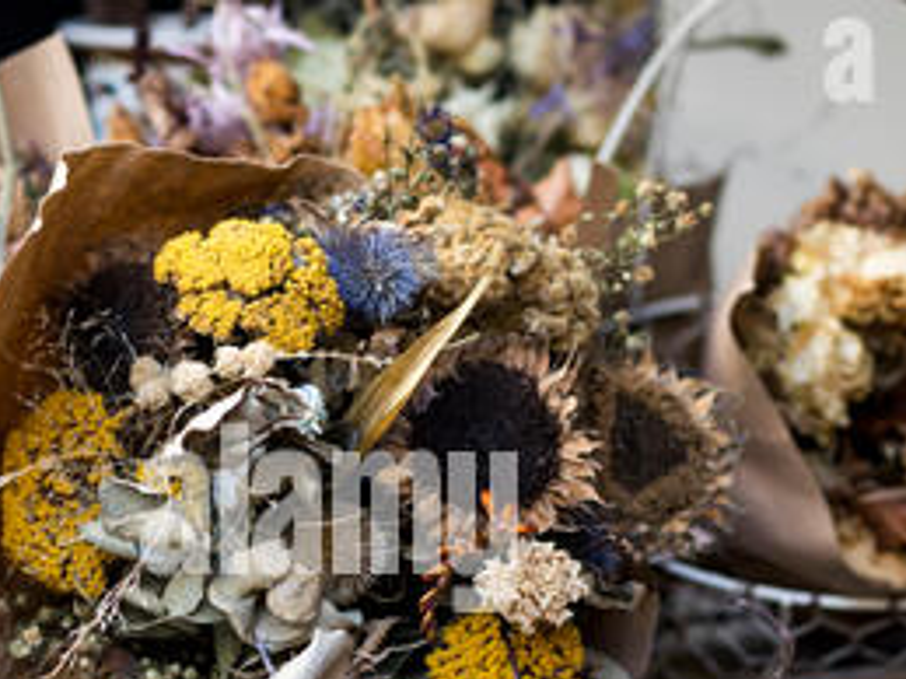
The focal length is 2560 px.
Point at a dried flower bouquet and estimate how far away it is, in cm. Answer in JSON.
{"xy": [285, 575], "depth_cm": 89.0}
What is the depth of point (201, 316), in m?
0.910
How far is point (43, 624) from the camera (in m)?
0.970
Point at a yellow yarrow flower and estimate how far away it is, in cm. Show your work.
Position in the image: (57, 491)
Opposite edges: (50, 589), (68, 390)
Span in the image = sqrt((68 - 50)^2 + (589 - 390)^2) = 200 px
Physical span: about 7.3 cm
Distance = focal length * physical span / span in the image = 2560 * 7.3 / 200 = 93.4 cm
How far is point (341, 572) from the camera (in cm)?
91.1
